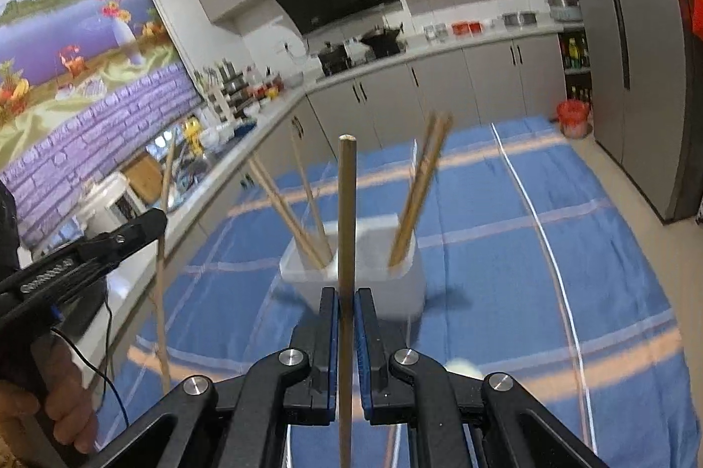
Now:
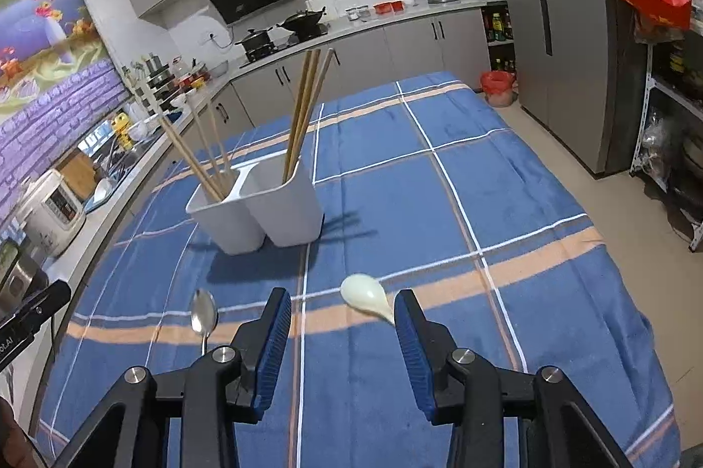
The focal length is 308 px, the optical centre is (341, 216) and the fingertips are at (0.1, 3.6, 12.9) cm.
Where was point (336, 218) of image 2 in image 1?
[439, 291]
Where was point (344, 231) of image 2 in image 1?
[447, 307]
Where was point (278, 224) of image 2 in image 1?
[380, 295]
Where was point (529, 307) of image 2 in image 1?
[611, 409]
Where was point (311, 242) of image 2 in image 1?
[412, 319]
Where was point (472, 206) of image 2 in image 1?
[574, 294]
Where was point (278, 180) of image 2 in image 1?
[387, 254]
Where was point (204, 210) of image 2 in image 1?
[301, 274]
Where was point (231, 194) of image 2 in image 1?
[333, 262]
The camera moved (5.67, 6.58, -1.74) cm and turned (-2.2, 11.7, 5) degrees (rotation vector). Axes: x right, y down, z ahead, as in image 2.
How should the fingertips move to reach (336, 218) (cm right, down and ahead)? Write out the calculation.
Same point in image 1: (439, 291)
Lens distortion: too large to triangulate
Estimated depth ≈ 38.5 cm
Right of the camera = (x - centre x) * depth / focal length = (336 - 341) * 38.5 / 308 = -0.6 cm
Down from the camera = (y - centre y) * depth / focal length = (218 - 216) * 38.5 / 308 = 0.2 cm
From the fingertips = (right, down, depth) - fingertips = (-0.6, 0.2, 38.5) - (0.1, 3.6, 12.9) = (-0.7, -3.4, 25.6) cm
Between the fingers? no
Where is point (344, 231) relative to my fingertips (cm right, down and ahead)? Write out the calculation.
Same point in image 1: (447, 307)
Lens distortion: too large to triangulate
Estimated depth ≈ 36.3 cm
Right of the camera = (x - centre x) * depth / focal length = (344 - 341) * 36.3 / 308 = 0.4 cm
Down from the camera = (y - centre y) * depth / focal length = (231 - 216) * 36.3 / 308 = 1.8 cm
From the fingertips = (right, down, depth) - fingertips = (0.4, 1.8, 36.3) - (0.1, 3.6, 12.9) = (0.3, -1.8, 23.4) cm
Between the fingers? no
